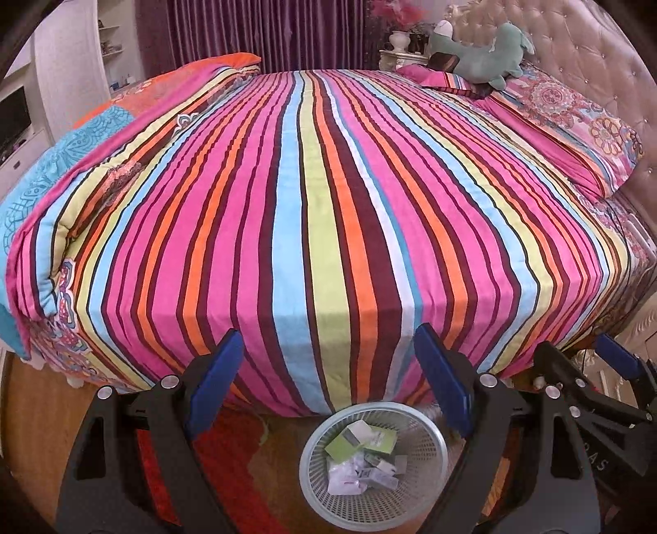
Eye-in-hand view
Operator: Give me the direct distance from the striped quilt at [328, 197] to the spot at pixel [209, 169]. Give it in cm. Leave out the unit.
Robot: 22.2
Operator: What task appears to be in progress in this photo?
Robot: The gripper appears to be handling or collecting small items in a white basket beside a bed.
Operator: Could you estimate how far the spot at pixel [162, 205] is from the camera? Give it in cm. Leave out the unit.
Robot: 31.0
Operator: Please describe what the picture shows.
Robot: The picture shows a bed with a colourful striped cover, a tufted headboard and a plush toy, with black gripper jaws and a white basket of small items in the foreground.
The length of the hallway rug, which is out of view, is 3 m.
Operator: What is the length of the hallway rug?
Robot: 3 m.
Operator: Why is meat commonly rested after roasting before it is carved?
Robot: Resting helps the meat retain its juices when it is carved.
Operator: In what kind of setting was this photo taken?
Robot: A bedroom.
